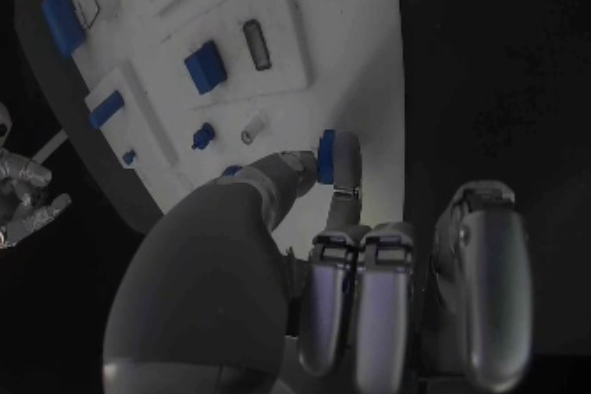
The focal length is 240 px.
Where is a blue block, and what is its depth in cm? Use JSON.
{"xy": [206, 68], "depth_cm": 13.5}
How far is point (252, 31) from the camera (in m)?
0.121
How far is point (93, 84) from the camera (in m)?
0.247
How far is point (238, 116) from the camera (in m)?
0.179
